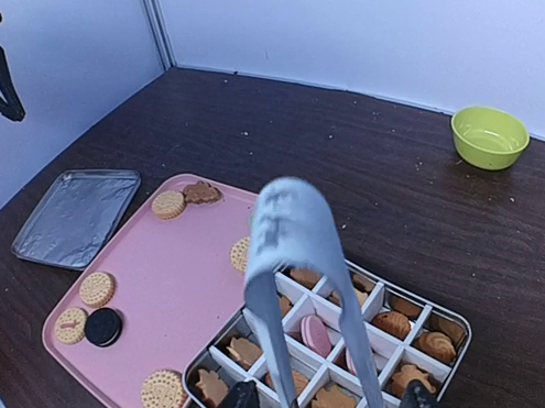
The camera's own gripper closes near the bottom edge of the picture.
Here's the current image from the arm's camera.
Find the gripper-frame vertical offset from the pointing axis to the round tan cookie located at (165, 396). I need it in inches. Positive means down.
+7.8

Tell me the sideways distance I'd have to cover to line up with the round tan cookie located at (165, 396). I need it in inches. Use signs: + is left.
+5.8

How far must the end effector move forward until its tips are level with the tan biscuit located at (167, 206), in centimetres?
36.0

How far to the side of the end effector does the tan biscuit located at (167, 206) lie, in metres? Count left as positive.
+0.206

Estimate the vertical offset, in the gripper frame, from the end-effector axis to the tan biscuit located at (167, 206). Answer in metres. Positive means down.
+0.110

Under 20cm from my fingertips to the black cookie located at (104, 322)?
No.

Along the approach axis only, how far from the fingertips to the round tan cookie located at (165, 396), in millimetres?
131

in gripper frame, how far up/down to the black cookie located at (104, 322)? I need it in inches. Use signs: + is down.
+7.0

